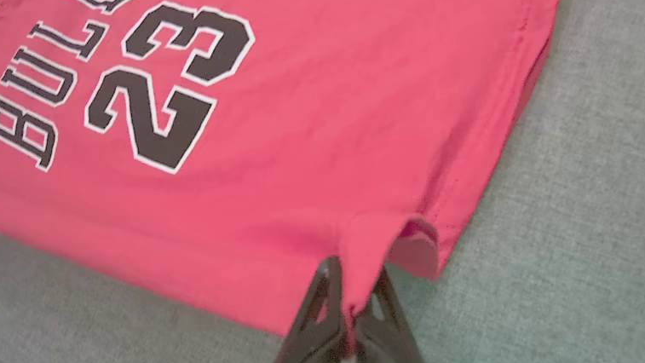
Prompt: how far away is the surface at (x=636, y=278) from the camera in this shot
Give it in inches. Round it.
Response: approx. 6 inches

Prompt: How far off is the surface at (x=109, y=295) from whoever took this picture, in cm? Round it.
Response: approx. 20 centimeters

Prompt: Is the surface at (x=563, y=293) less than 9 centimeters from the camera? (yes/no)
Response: no

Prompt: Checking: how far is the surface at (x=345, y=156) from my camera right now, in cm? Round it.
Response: approx. 19 centimeters

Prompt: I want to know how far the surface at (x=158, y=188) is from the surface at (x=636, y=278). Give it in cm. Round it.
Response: approx. 21 centimeters

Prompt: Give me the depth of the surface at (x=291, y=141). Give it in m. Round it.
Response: approx. 0.20 meters

